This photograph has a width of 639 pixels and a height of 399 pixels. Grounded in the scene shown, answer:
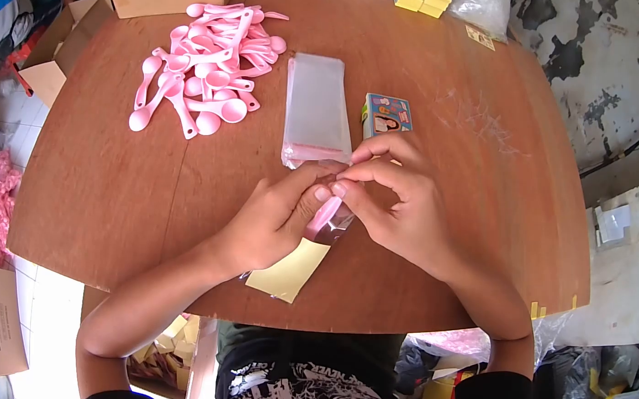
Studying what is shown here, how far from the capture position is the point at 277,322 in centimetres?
30.4

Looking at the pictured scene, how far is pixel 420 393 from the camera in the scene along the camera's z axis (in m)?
1.079

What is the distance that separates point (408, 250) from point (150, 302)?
0.249m

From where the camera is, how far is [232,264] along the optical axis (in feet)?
0.799

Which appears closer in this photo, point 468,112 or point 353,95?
point 353,95

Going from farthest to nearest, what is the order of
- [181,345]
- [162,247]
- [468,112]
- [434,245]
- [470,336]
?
1. [181,345]
2. [470,336]
3. [468,112]
4. [162,247]
5. [434,245]

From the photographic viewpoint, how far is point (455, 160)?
42.3 cm

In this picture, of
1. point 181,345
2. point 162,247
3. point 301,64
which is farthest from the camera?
point 181,345

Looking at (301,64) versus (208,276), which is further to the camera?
(301,64)

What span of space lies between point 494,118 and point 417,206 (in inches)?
16.80

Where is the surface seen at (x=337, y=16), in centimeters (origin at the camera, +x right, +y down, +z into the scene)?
(4.2, -37.8, 49.9)

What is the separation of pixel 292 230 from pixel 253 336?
34.3 cm

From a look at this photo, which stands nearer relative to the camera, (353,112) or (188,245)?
(188,245)

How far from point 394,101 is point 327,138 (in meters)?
0.114

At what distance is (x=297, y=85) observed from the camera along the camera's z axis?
384mm

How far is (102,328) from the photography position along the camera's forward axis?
216 millimetres

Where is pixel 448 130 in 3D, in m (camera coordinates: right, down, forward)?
(0.222, -0.117, 0.441)

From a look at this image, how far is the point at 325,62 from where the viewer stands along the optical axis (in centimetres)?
40.5

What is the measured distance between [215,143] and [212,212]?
0.096m

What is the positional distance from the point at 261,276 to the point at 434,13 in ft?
2.338

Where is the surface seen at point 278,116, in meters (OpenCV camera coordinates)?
(-0.057, -0.117, 0.387)

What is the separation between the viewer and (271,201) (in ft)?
0.769

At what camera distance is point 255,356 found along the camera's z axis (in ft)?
1.435
